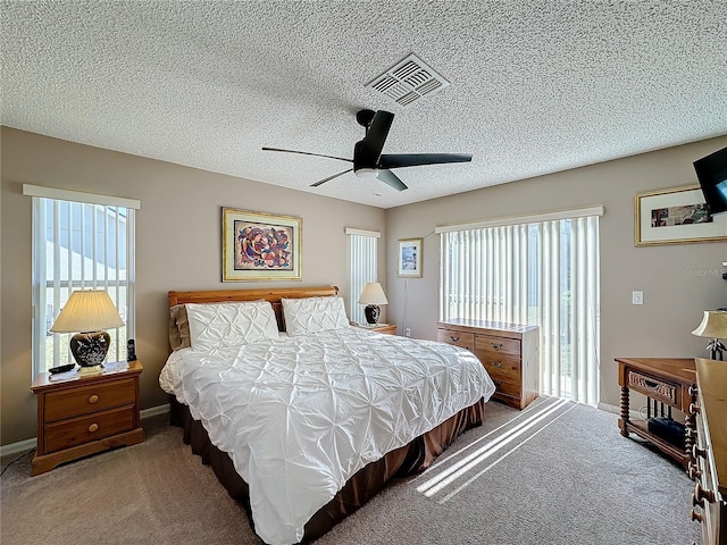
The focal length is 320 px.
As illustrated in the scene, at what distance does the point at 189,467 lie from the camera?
89.4 inches

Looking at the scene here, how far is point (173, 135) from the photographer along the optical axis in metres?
2.65

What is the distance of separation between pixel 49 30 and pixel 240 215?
2.31m

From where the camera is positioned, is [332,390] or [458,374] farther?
[458,374]

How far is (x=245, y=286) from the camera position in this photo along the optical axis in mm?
3838

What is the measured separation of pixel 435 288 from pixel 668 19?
3654 millimetres

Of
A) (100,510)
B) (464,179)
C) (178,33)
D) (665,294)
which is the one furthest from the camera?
(464,179)

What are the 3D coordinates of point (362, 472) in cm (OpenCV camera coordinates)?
(0, 119, 189)

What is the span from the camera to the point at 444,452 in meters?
2.49

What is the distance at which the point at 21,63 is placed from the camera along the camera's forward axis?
67.9 inches

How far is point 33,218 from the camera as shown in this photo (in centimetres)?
259

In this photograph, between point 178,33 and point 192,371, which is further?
point 192,371

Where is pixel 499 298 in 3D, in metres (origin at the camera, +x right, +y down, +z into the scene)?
(1.74, 0.33, 4.09)

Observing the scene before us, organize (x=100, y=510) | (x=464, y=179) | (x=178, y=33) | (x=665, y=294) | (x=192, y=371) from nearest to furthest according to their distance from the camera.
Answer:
(x=178, y=33), (x=100, y=510), (x=192, y=371), (x=665, y=294), (x=464, y=179)

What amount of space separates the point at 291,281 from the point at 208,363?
1.88 m

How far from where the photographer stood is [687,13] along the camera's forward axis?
54.1 inches

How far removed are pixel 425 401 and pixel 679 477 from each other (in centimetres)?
175

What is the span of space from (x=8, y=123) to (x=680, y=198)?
550cm

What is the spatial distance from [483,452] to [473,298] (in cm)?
222

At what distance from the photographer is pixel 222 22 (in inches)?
57.0

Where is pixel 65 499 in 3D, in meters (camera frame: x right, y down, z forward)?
(-1.83, 1.39, 1.96)

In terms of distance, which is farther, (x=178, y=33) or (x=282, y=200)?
(x=282, y=200)

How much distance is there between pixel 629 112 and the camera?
223cm
